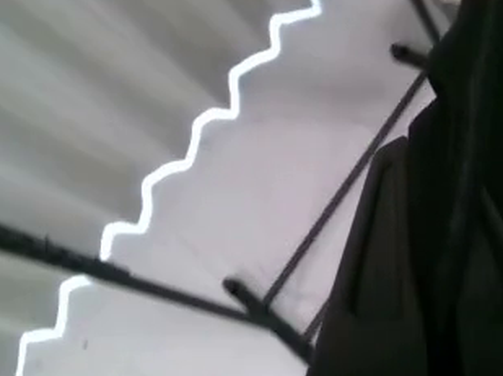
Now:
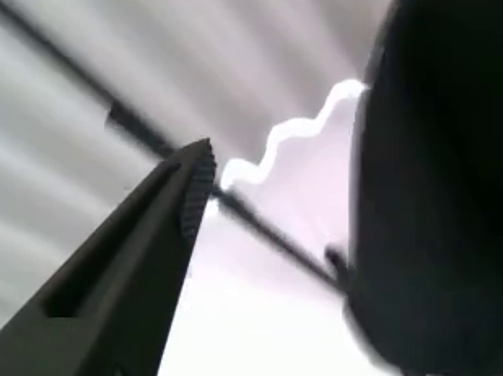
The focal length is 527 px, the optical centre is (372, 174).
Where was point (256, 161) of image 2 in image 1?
[134, 216]
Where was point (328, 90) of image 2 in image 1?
[191, 123]
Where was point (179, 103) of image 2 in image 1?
[28, 176]
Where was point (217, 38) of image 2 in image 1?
[51, 98]
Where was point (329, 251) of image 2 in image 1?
[231, 284]
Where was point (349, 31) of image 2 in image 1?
[194, 59]
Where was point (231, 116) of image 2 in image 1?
[92, 174]
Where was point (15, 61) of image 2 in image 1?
out of view
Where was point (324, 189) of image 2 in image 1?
[211, 223]
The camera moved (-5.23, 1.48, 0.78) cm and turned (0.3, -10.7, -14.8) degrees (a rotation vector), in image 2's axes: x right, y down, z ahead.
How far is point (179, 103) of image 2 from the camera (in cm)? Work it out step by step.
In image 1: (28, 176)
Lens distortion: too large to triangulate
Depth ~ 133.0 cm
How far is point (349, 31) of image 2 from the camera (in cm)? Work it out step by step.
In image 1: (194, 59)
Lens distortion: small
With the camera's turn undone = (194, 59) rotated by (-0.3, 10.7, 14.8) degrees = (330, 39)
Shift in x = 330 - 349 = -19 px
Pixels from centre = 330 - 372 = -42 px
Depth = (focal length * move right - pixels from centre * move ahead) / shift = (527 * (-5.23) - (-42) * 0.78) / (-19) = (-2756.21 - (-32.76)) / (-19) = -2723.45 / (-19) = 143.3 cm
